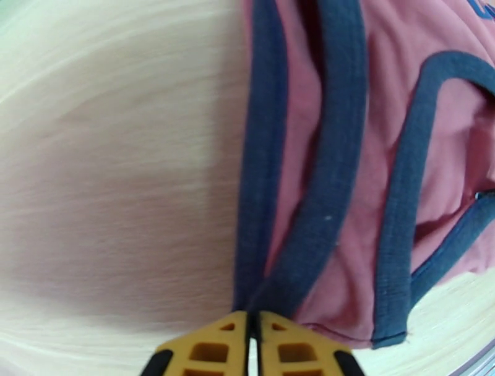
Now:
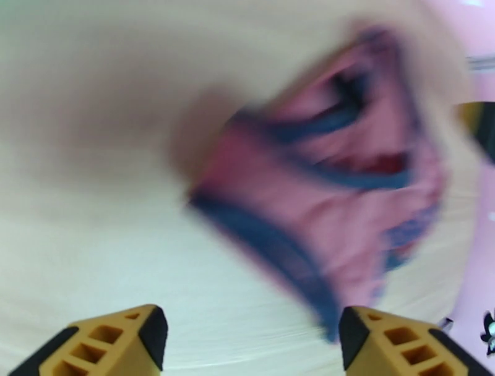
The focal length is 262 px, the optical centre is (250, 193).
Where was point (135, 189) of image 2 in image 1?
[196, 41]
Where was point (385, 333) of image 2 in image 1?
on the gripper
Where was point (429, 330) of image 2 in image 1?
on the gripper
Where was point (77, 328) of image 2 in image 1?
on the gripper
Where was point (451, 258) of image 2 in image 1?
out of view
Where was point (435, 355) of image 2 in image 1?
on the gripper
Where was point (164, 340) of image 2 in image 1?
on the gripper
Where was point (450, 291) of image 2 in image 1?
out of view
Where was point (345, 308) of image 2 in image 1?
on the gripper
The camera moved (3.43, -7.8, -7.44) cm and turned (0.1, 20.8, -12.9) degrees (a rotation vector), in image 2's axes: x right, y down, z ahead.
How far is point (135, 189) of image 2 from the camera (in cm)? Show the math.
In image 1: (196, 41)
Lens distortion: too large to triangulate
Estimated depth ≈ 16.8 cm
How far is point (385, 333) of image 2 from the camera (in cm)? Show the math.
In image 1: it moves with the camera, so can't triangulate
Estimated depth ≈ 6.6 cm
